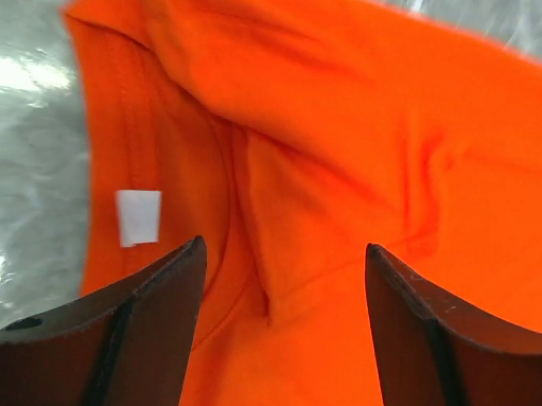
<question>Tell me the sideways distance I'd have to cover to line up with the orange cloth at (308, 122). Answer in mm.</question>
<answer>Right 9 millimetres</answer>
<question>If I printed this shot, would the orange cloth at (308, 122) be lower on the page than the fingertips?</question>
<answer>No</answer>
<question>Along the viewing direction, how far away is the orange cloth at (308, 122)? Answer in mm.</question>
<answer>230 millimetres</answer>
